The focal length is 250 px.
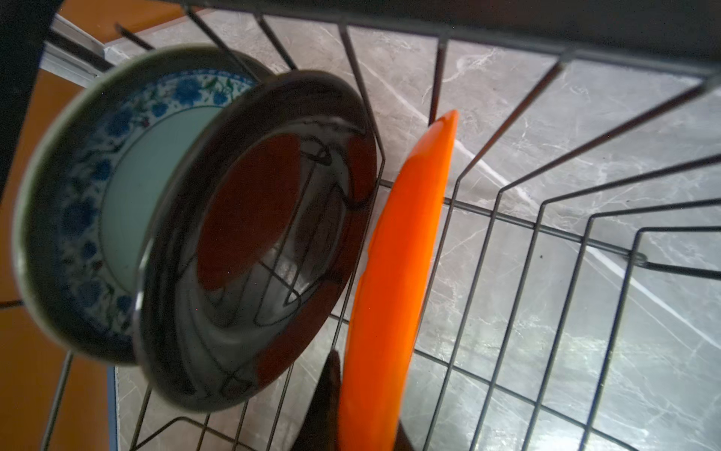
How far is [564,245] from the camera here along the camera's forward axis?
176mm

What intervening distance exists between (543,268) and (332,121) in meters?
0.176

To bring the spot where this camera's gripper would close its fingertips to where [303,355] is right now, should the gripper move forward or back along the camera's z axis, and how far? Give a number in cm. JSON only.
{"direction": "forward", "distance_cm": 11.8}

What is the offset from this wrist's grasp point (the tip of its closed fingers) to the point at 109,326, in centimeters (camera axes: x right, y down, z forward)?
(-9.7, -1.1, 0.8)

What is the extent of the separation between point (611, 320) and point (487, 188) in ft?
0.372

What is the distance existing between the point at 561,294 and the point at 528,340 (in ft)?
0.124

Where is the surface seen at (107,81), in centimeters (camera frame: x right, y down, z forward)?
(-7.7, -4.2, 8.0)

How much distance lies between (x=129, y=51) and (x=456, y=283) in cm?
38.9

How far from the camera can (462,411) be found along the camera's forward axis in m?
0.185

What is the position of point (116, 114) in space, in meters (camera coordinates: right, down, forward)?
(-0.081, -0.034, 0.087)

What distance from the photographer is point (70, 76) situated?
0.297 meters

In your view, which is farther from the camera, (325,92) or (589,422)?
(589,422)

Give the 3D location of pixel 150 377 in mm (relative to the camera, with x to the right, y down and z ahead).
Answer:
(-58, 42, 73)

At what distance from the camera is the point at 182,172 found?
0.066 meters

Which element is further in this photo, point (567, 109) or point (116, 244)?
point (567, 109)

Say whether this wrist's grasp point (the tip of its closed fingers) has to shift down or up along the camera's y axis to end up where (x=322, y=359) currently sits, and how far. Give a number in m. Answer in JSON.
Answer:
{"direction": "down", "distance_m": 0.056}

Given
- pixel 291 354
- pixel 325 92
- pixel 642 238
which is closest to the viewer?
pixel 325 92

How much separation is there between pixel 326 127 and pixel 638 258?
21.8cm

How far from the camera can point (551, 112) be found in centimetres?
18.2

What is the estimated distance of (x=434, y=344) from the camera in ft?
0.629

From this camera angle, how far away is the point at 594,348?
0.170m

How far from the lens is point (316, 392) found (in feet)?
0.240

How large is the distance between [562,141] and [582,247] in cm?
7.1

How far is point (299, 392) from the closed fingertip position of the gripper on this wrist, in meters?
0.151

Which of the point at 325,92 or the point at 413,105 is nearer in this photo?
the point at 325,92

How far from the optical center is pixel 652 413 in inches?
6.39

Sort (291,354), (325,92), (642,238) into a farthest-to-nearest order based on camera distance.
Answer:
(642,238), (291,354), (325,92)
